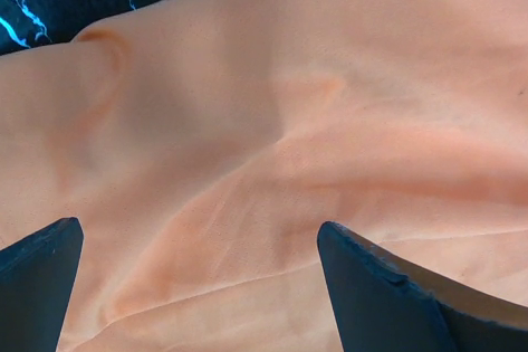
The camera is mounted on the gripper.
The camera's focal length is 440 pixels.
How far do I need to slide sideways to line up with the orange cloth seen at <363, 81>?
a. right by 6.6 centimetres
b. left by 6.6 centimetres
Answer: a.
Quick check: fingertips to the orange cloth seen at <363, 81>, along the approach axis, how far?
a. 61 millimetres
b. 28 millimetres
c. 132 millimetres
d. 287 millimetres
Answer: a.
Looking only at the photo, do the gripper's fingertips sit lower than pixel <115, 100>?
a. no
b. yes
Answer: b.
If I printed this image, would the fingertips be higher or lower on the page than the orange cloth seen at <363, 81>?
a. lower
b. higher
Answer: a.
